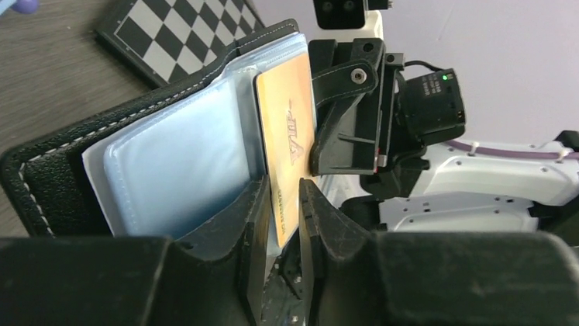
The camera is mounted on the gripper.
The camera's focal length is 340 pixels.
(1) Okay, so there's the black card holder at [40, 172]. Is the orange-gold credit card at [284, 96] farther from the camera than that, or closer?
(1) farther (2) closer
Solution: 1
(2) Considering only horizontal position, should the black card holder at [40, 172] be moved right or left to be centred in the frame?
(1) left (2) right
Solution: 2
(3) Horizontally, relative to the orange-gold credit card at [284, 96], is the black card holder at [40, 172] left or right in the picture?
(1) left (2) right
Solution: 1
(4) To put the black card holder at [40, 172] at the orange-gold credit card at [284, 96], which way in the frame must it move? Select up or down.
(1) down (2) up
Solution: 2
